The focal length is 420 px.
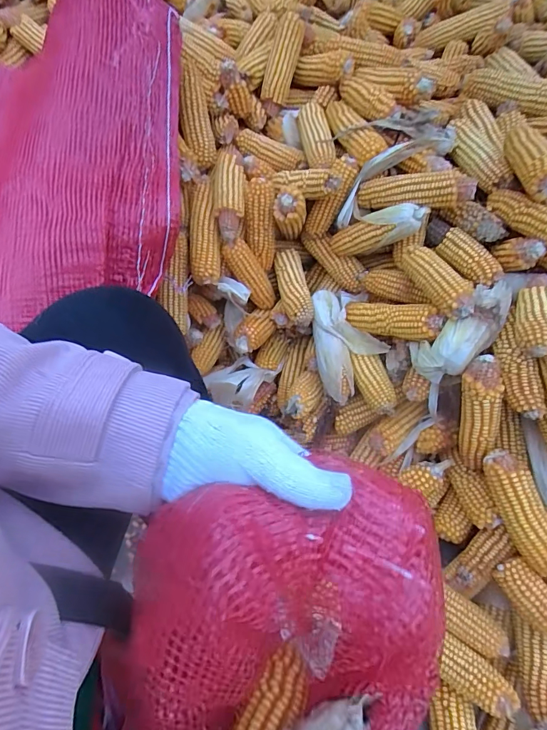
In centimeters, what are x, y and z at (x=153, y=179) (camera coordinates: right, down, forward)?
(-14.4, -22.2, 50.0)

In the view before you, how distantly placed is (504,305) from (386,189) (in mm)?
219

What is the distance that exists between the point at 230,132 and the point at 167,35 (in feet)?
0.58

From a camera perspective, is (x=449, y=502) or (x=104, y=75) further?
(x=449, y=502)

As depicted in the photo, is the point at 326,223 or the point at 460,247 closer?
the point at 460,247

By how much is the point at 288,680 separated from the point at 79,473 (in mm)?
217

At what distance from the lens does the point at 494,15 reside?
0.74 metres

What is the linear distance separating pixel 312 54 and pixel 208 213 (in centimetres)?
30.4

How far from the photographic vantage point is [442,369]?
52.4 cm

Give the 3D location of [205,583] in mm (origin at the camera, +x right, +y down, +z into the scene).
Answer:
(-33, 107, 204)

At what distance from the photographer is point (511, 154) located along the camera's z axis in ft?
1.77

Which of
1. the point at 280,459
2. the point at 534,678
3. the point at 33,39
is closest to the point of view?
the point at 280,459

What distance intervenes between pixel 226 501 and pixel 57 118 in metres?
0.51

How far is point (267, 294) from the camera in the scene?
658mm

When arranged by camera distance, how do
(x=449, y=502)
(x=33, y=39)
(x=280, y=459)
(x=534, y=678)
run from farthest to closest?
(x=33, y=39), (x=449, y=502), (x=534, y=678), (x=280, y=459)

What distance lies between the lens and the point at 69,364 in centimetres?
26.9

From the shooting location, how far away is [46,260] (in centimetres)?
47.0

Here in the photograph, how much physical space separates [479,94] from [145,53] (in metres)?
0.49

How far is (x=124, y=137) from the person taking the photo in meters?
0.51

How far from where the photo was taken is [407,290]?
1.945 feet

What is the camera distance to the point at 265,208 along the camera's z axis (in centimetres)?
59.6

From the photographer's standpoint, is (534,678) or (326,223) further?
(326,223)

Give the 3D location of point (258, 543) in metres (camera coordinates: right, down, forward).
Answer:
(-0.007, 0.089, 0.208)
